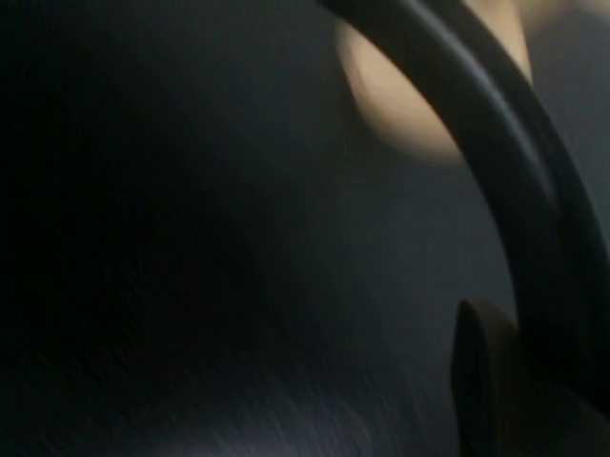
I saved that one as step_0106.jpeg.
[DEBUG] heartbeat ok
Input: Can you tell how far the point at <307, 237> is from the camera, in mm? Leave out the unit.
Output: 254
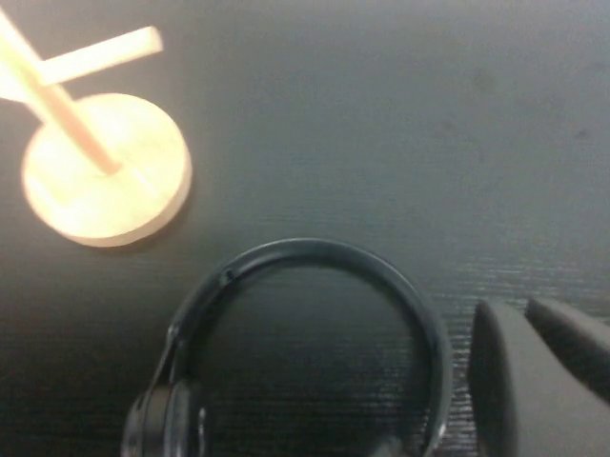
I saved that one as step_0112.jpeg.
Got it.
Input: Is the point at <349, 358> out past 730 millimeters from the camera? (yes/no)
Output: No.
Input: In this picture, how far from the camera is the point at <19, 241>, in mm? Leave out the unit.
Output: 390
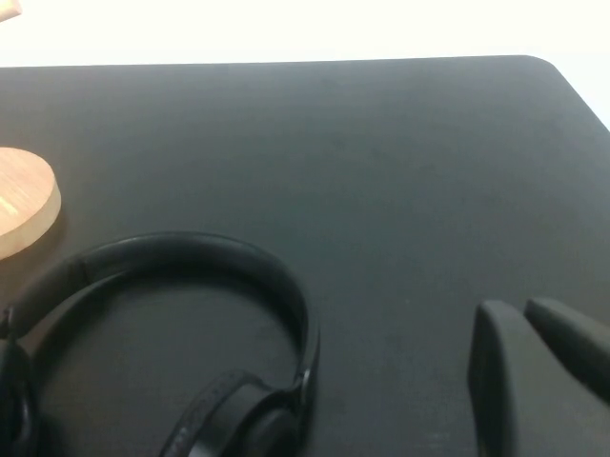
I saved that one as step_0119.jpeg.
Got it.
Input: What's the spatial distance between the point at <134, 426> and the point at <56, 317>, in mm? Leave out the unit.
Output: 97
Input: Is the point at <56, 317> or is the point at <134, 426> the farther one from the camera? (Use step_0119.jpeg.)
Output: point at <56, 317>
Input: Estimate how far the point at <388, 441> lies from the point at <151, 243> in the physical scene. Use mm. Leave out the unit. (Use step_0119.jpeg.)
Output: 191
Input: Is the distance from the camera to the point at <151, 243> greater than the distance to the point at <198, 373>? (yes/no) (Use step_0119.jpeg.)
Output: Yes.
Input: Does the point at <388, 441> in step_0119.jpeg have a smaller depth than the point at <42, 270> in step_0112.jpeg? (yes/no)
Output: Yes.
